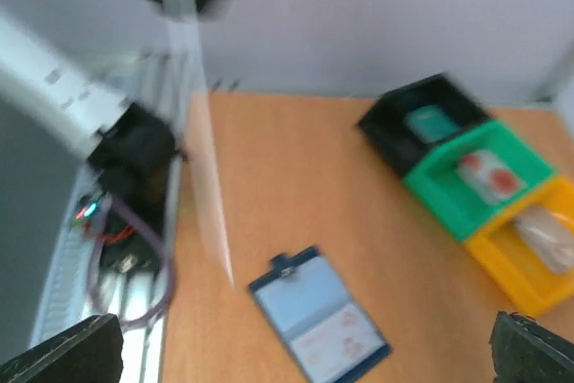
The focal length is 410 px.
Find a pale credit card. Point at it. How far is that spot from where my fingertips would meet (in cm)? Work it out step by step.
Where the fingertips would meet: pixel (305, 337), depth ≈ 9.5 cm
Pale credit card: pixel (343, 340), depth ≈ 45.9 cm
Forward = object depth - fingertip depth = 45.9 - 9.5 = 36.4 cm
Right of the fingertips ≈ 4.5 cm
Down from the fingertips ≈ 13.3 cm
Straight-line distance = sqrt(forward^2 + right^2 + down^2) = sqrt(36.4^2 + 4.5^2 + 13.3^2) = 39.0 cm
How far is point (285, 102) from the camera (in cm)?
68.3
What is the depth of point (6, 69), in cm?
35.8
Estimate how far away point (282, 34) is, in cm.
69.0
